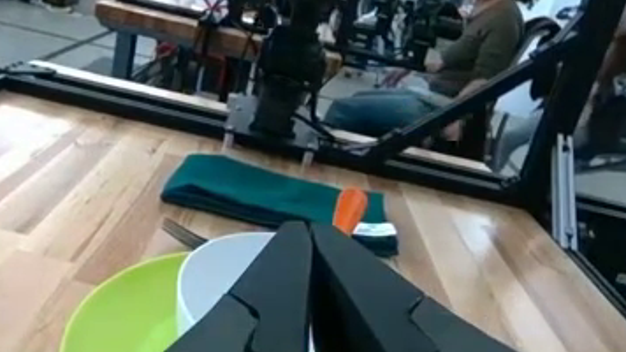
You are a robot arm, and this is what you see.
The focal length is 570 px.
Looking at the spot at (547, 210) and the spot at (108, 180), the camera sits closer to the spot at (108, 180).
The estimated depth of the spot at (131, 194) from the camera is 545 mm.
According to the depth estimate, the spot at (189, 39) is 1717 mm from the camera.
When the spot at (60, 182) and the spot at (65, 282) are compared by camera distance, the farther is the spot at (60, 182).
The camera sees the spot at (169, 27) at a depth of 1708 mm.
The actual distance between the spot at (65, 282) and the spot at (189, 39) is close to 1427 mm.
